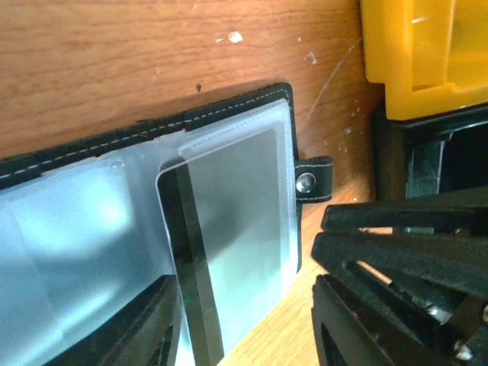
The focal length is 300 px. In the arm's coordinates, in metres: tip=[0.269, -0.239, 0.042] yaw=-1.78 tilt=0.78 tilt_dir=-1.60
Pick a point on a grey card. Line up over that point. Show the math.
Grey card: at (229, 221)
Spot straight below the gripper: (208, 268)
Gap right in the picture ≈ 0.010 m
Gap up in the picture ≈ 0.015 m
Picture right, in the arm's axes = (cos(yaw), sin(yaw)) = (cos(-1.78), sin(-1.78)) = (-0.208, -0.978)
Picture up, in the arm's axes = (-sin(yaw), cos(yaw)) = (0.978, -0.208)
Move = gap right × picture right + gap up × picture up = 0.010 × (-0.208, -0.978) + 0.015 × (0.978, -0.208) = (0.013, -0.013) m
New position = tip + move = (0.269, -0.239) + (0.013, -0.013) = (0.282, -0.252) m
Distance to move = √(0.013² + (-0.013)²) = 0.018 m
Already lined up (within 0.02 m)? 0.018 < 0.02, so yes
